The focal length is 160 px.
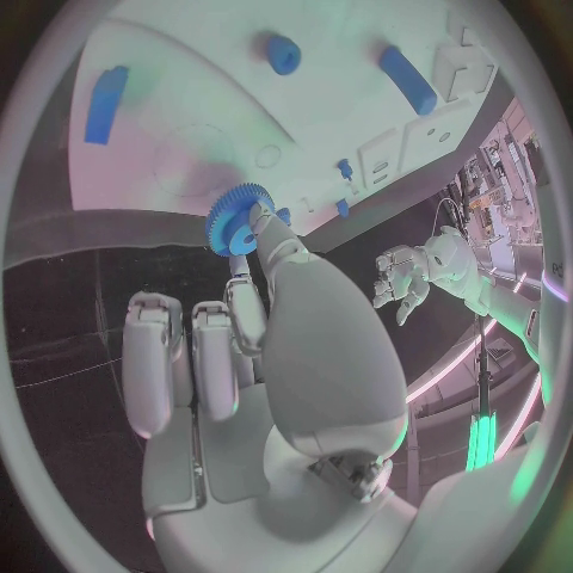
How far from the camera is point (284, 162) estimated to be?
138mm

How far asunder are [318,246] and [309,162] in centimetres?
44.1

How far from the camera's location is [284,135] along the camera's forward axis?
4.25 inches

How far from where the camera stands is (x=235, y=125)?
0.085 m

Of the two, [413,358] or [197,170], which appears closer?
[197,170]

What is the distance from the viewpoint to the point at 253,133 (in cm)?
9.6

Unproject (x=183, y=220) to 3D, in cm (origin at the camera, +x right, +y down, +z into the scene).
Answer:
(-10.8, -5.8, 15.2)

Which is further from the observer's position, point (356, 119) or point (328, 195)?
point (328, 195)

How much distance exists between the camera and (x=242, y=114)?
0.079 meters

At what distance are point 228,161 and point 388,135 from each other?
6.74 inches

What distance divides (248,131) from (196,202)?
0.249 ft

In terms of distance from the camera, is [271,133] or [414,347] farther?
[414,347]

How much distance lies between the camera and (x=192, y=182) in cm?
11.2

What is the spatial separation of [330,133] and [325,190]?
104 millimetres

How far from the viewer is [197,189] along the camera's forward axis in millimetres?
121

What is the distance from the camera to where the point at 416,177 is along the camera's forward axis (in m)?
0.253

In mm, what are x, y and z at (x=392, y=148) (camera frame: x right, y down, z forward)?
(139, -139, 146)

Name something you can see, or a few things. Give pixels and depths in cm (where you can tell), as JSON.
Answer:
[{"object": "board", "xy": [179, 145], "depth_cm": 7.7}, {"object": "gear", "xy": [239, 219]}]
